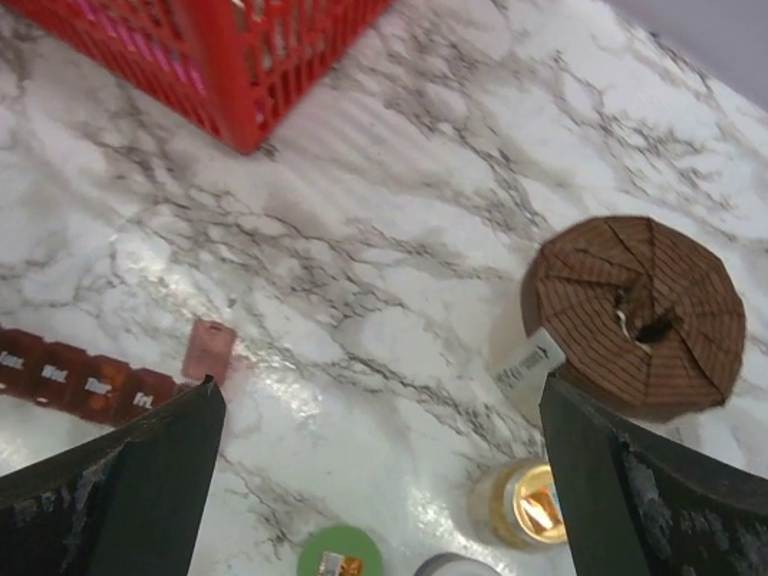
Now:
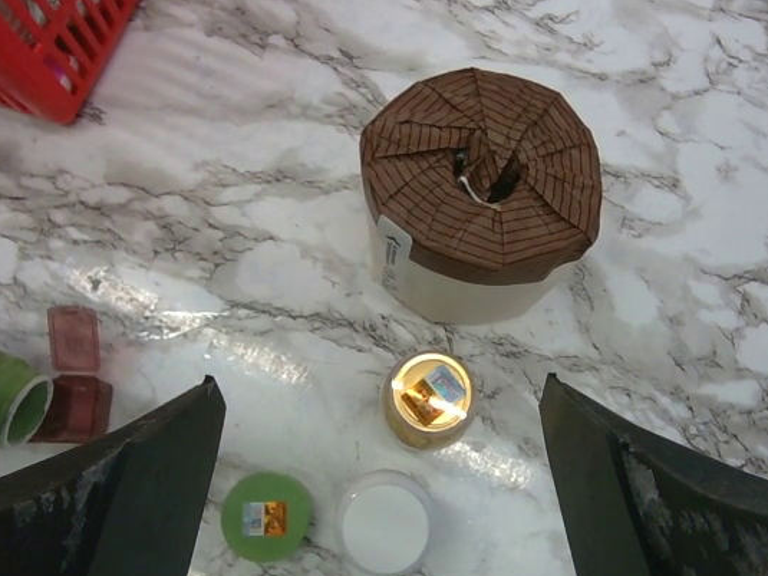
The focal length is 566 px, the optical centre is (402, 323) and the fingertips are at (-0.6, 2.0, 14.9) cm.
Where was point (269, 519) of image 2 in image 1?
[342, 573]
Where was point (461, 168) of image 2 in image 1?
[618, 304]
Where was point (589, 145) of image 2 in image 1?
[740, 315]
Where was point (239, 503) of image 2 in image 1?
[319, 550]
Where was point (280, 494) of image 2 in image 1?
[358, 552]
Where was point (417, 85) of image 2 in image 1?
[596, 219]
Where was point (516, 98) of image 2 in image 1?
[684, 256]
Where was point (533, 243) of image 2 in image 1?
[674, 391]
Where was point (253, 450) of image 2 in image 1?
[338, 500]
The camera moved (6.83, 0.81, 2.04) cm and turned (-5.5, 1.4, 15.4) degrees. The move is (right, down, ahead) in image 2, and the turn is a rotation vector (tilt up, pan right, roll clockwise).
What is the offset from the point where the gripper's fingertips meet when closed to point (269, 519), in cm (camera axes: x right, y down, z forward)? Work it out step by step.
Same point in image 1: (342, 573)
Lens distortion: small
Corrected for the turn = (342, 573) rotated by (5.5, -1.4, -15.4) degrees = (390, 520)
Disparity in x = 390 - 269 = 121 px
Pixels from centre = 390 - 402 = -12 px
Depth = (focal length · move right - pixels from centre · move ahead) / disparity = (566 · 6.83 - (-12) · 2.04) / 121 = (3865.78 - (-24.48)) / 121 = 3890.26 / 121 = 32.2 cm
Right of the camera = (x - centre x) · depth / focal length = (269 - 402) · 32.2 / 566 = -7.6 cm
Down from the camera = (y - centre y) · depth / focal length = (519 - 323) · 32.2 / 566 = 11.2 cm
Offset = (right, down, depth) - fingertips = (-7.6, 11.2, 32.2) - (-0.6, 2.0, 14.9) = (-7.0, 9.2, 17.3) cm
If I closed now, would that point be between the fingertips? no
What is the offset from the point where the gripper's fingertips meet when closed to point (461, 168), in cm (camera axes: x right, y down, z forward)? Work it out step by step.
Same point in image 1: (618, 304)
Lens distortion: small
Corrected for the turn = (618, 304) rotated by (5.5, -1.4, -15.4) degrees = (585, 195)
Disparity in x = 585 - 461 = 124 px
Pixels from centre = 585 - 402 = 183 px
Depth = (focal length · move right - pixels from centre · move ahead) / disparity = (566 · 6.83 - 183 · 2.04) / 124 = (3865.78 - 373.32) / 124 = 3492.46 / 124 = 28.2 cm
Right of the camera = (x - centre x) · depth / focal length = (461 - 402) · 28.2 / 566 = 2.9 cm
Down from the camera = (y - centre y) · depth / focal length = (168 - 323) · 28.2 / 566 = -7.7 cm
Offset = (right, down, depth) - fingertips = (2.9, -7.7, 28.2) - (-0.6, 2.0, 14.9) = (3.5, -9.7, 13.3) cm
If I closed now, would that point be between the fingertips? no
